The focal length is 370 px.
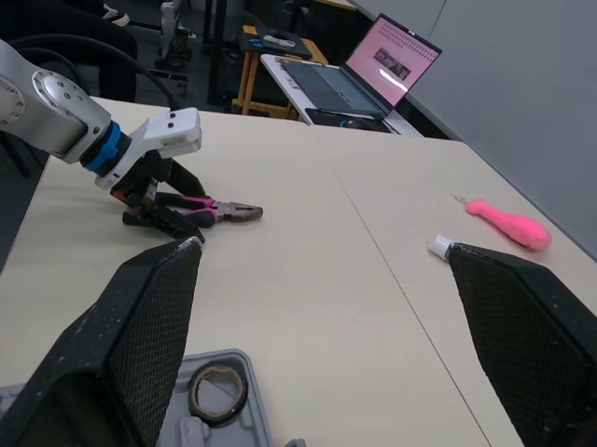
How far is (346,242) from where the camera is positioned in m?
0.457

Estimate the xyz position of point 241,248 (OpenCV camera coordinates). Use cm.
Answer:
(-6.5, 2.6, 40.2)

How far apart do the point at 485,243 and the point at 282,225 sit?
1.016 ft

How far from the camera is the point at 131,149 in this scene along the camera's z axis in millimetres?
348

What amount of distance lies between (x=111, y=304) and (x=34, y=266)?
1.102ft

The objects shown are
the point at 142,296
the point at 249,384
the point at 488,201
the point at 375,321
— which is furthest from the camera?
the point at 488,201

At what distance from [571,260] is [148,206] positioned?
24.08 inches

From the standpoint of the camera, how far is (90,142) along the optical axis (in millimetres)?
334

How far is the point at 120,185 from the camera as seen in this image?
354 millimetres

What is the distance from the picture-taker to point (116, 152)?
13.65 inches

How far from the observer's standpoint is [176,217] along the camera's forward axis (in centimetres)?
37.9

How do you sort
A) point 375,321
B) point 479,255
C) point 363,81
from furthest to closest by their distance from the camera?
point 363,81, point 375,321, point 479,255

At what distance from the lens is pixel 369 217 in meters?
0.510

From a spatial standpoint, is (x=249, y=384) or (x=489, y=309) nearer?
(x=489, y=309)

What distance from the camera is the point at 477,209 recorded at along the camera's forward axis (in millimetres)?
568

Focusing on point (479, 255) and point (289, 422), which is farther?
point (289, 422)

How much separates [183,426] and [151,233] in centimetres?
20.8

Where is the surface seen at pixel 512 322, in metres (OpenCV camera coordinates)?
(0.044, 0.020, 0.074)

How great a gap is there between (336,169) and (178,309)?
20.49 inches

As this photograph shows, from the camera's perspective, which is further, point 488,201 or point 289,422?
point 488,201

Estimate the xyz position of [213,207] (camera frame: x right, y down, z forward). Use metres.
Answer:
(-0.102, -0.020, 0.428)

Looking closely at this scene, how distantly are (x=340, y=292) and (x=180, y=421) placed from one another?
0.654ft

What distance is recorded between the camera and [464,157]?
75.2 cm
